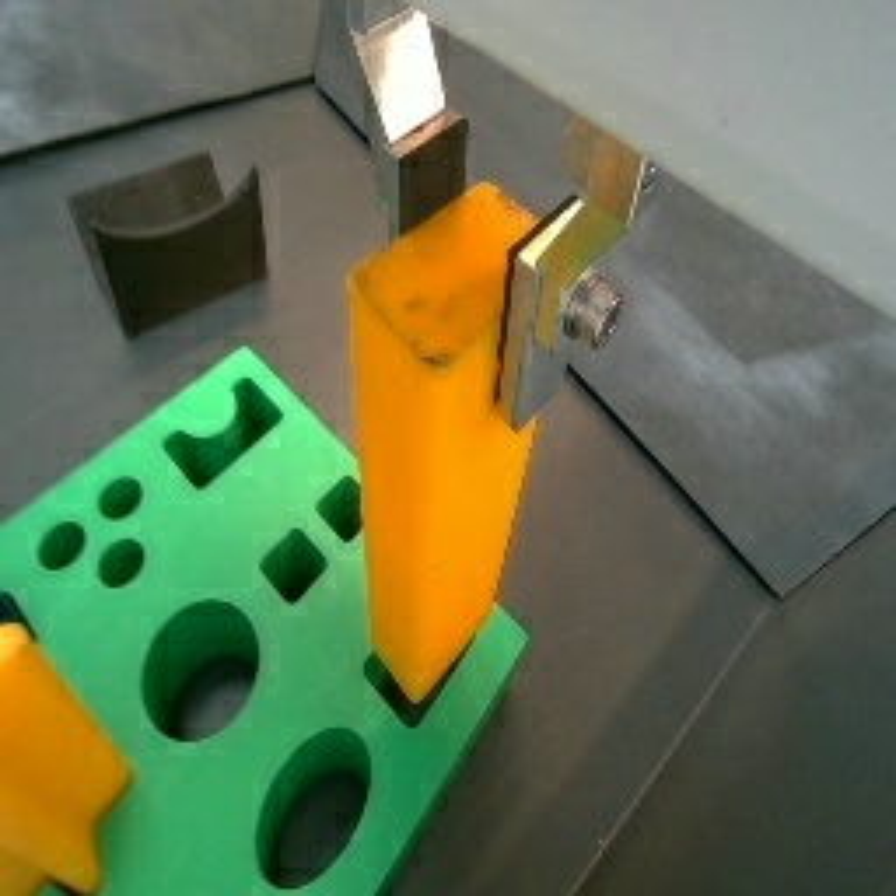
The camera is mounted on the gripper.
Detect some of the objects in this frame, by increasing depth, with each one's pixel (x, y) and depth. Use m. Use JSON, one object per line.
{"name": "yellow plastic part", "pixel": [442, 474], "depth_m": 0.146}
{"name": "yellow plastic part", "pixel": [61, 775], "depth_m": 0.190}
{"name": "green board with holes", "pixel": [197, 582], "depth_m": 0.276}
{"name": "black curved block", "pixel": [166, 243], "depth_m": 0.399}

